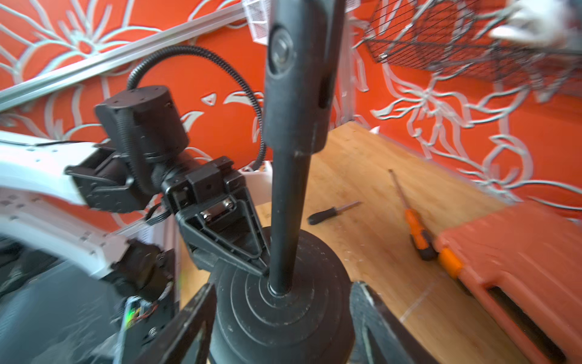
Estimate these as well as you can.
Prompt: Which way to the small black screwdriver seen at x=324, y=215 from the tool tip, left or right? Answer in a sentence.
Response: Aligning the TCP with the small black screwdriver seen at x=324, y=215 requires a shift to the right.

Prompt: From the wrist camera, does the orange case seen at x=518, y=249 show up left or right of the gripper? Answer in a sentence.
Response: Horizontally, the orange case seen at x=518, y=249 is offset from the gripper to the right.

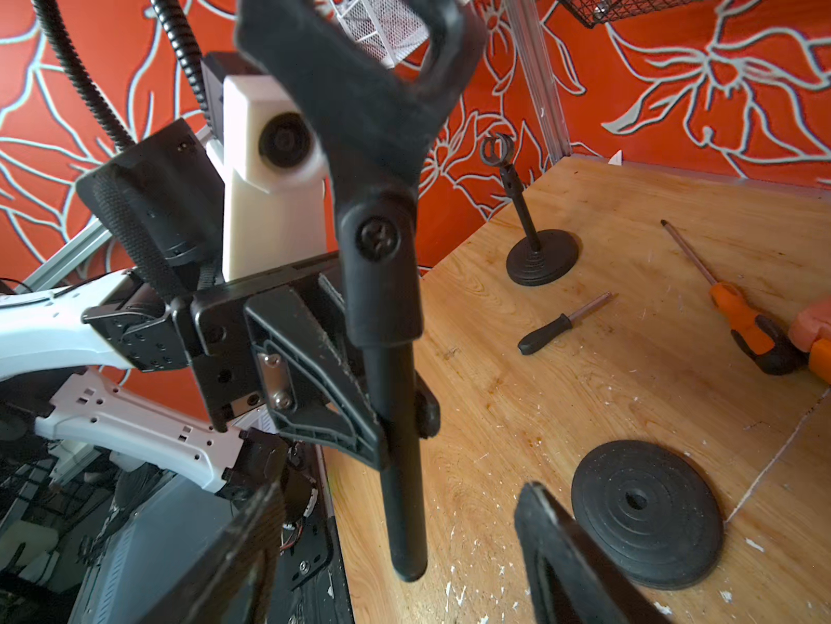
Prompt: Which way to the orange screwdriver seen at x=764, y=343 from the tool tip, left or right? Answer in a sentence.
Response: Aligning the TCP with the orange screwdriver seen at x=764, y=343 requires a shift to the right.

